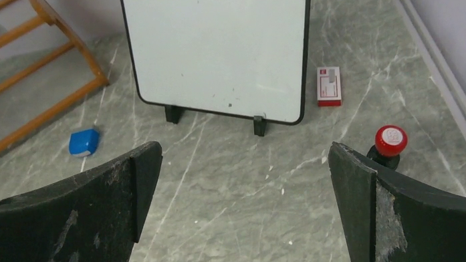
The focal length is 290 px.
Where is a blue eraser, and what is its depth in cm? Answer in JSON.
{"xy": [84, 140], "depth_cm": 50.0}
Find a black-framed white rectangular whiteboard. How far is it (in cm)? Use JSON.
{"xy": [216, 23], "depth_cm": 41.0}
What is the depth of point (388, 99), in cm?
45.6
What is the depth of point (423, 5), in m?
0.566
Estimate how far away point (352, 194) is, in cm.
11.1
